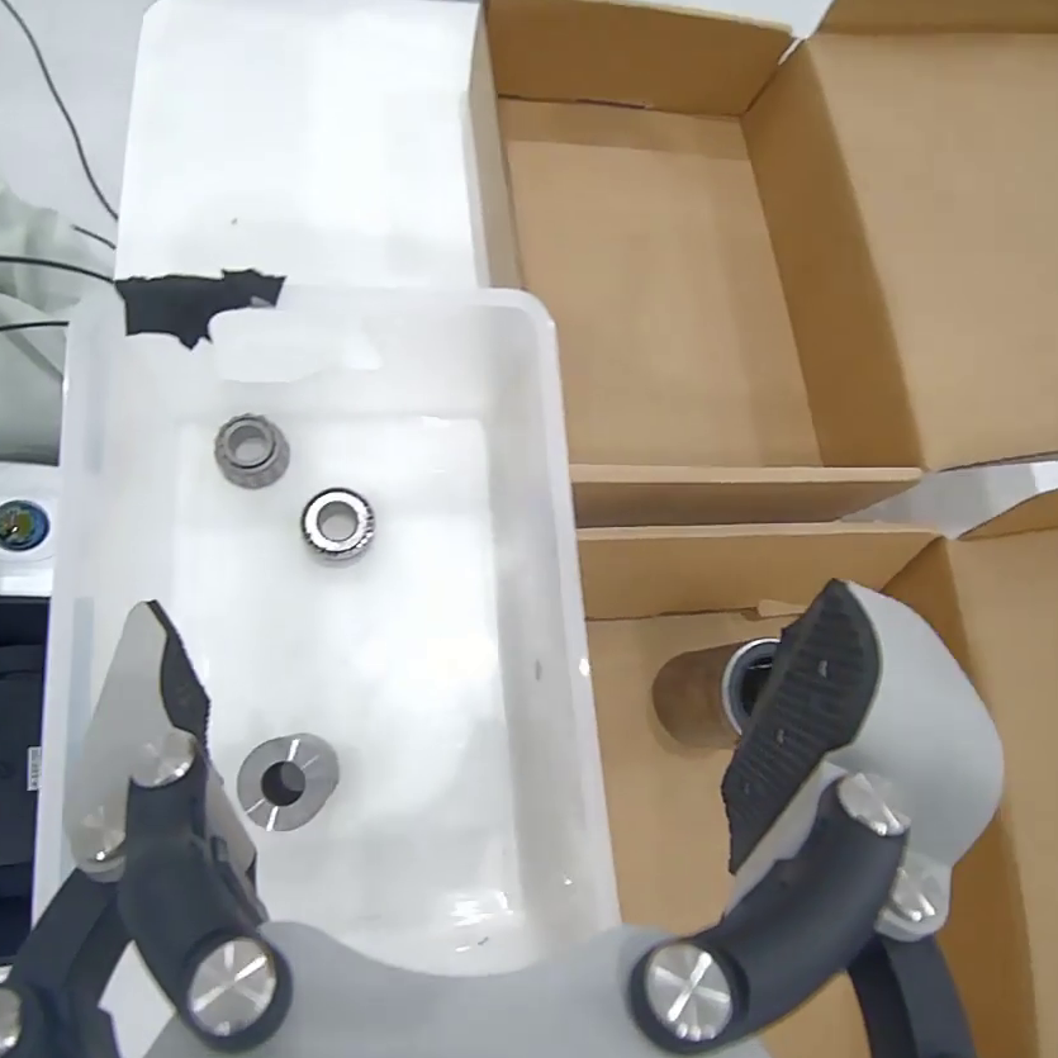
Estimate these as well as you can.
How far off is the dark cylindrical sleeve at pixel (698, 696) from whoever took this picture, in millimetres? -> The dark cylindrical sleeve at pixel (698, 696) has a depth from the camera of 283mm.
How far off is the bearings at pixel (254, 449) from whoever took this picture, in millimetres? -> The bearings at pixel (254, 449) has a depth from the camera of 324mm.
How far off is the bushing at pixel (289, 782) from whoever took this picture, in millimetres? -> The bushing at pixel (289, 782) has a depth from the camera of 258mm.
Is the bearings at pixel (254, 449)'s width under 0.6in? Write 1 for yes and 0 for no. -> 0
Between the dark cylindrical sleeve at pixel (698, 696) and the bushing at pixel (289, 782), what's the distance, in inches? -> Going straight from the dark cylindrical sleeve at pixel (698, 696) to the bushing at pixel (289, 782) covers 7.4in.
